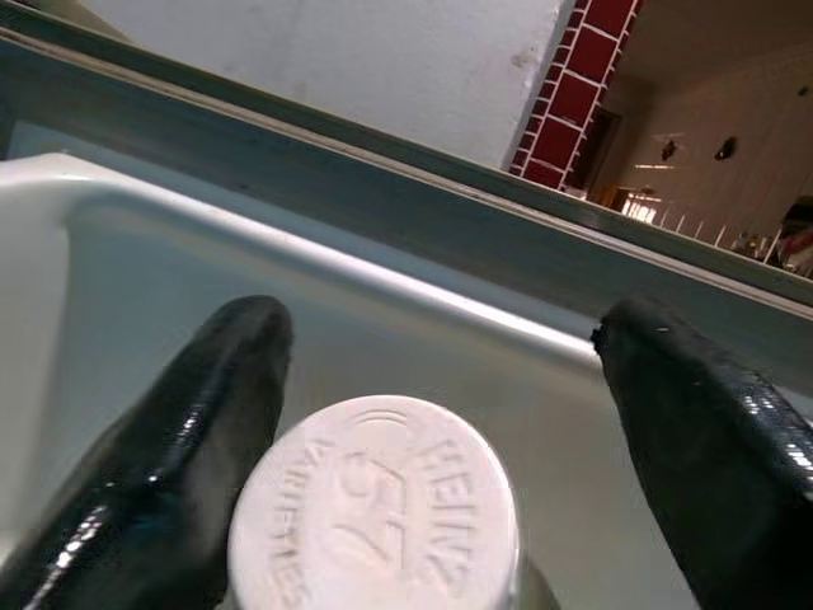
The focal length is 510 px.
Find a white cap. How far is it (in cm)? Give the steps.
Position in the image: (374, 507)
Edges: (239, 502), (515, 502)
Size in the image = 515 - 239 = 276 px
Actual size ≈ 3.7 cm
Distance from the camera = focal length * actual size / size in the image = 510 * 3.7 / 276 = 6.8 cm
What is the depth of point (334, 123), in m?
0.164
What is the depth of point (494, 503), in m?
0.068
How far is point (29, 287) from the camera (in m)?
0.129
